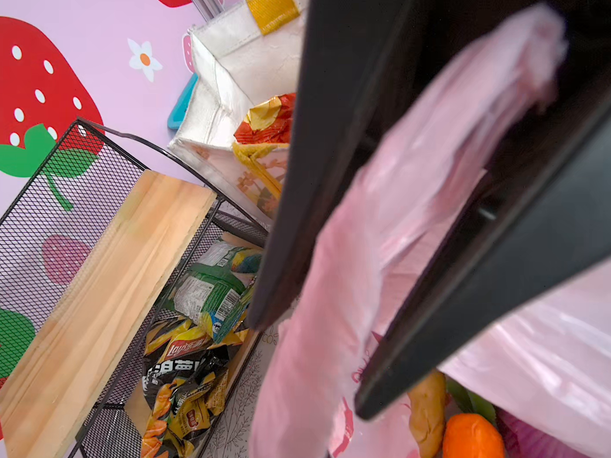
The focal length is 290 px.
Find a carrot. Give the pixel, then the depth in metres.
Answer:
[472, 452], 0.215 metres

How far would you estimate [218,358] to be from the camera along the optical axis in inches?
13.23

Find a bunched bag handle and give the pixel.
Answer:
[413,185]

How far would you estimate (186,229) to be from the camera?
272 mm

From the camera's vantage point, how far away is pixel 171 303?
381 millimetres

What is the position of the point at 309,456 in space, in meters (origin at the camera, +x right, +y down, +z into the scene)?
(0.001, 0.048, 0.064)

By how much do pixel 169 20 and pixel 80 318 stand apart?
0.54 metres

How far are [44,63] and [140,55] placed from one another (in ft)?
0.50

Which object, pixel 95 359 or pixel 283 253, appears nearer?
pixel 283 253

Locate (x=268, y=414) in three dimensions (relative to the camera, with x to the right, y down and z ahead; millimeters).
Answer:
(-9, 44, 72)

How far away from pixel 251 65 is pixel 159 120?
0.32m

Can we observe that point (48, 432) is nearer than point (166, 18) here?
Yes

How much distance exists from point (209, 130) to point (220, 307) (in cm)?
18.4

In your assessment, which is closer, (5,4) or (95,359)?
(95,359)

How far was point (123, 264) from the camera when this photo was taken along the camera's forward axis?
296mm

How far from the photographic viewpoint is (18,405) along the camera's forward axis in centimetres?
27.4

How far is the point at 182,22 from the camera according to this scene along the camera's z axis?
60.0cm

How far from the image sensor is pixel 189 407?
31.4cm

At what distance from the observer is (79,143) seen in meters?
0.43
